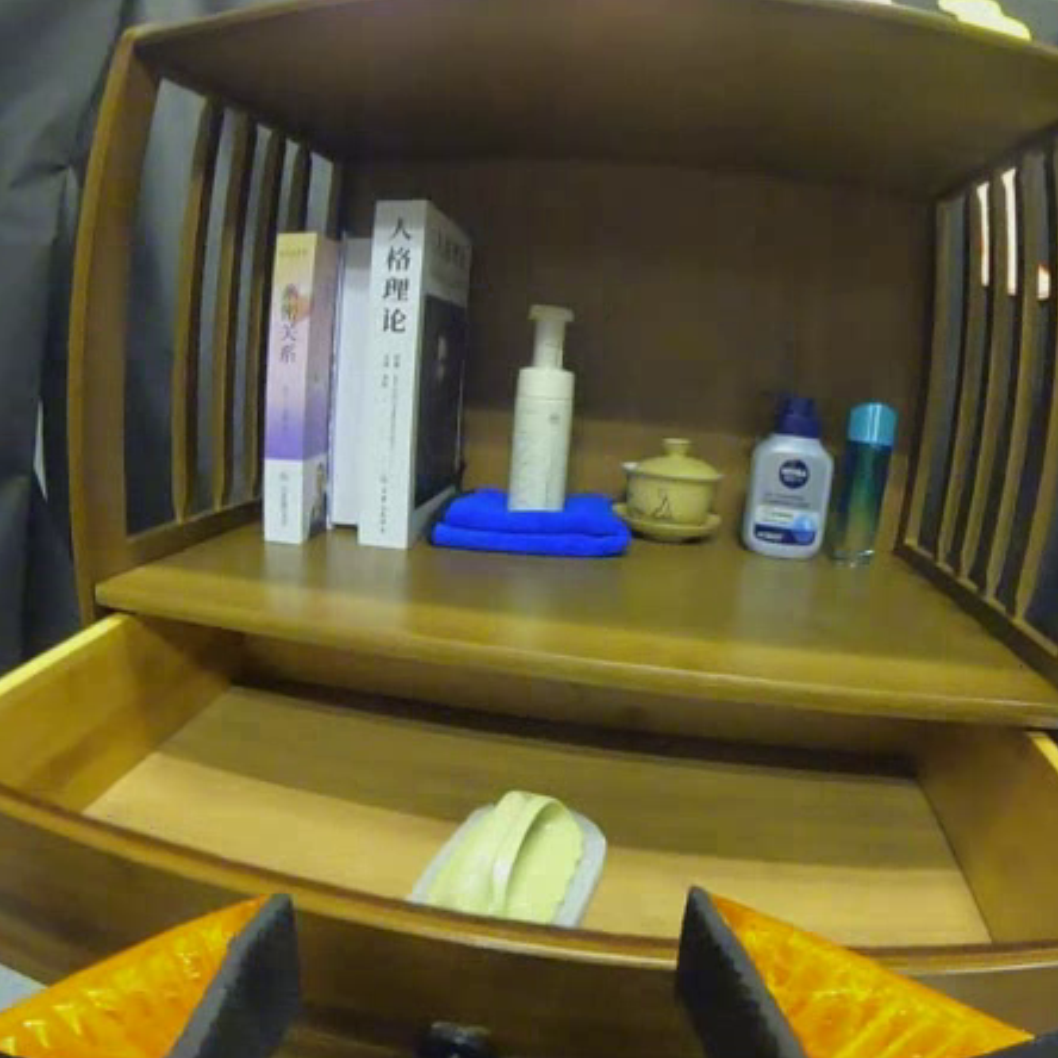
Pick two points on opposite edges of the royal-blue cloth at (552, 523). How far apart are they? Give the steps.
True span ≈ 12.8 cm
Edges: (440, 519), (625, 527)
Span in the image = √((625 - 440)² + (527 - 519)²) = 185 px
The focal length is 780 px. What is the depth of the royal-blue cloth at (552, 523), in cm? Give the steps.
Distance from the camera = focal length × true span / span in the image = 780 × 12.8 / 185 = 54.0 cm
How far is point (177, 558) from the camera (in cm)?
46.2
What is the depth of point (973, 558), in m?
0.48
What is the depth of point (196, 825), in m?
0.37
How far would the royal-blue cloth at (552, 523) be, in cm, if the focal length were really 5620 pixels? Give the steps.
Distance from the camera = focal length × true span / span in the image = 5620 × 12.8 / 185 = 388.8 cm
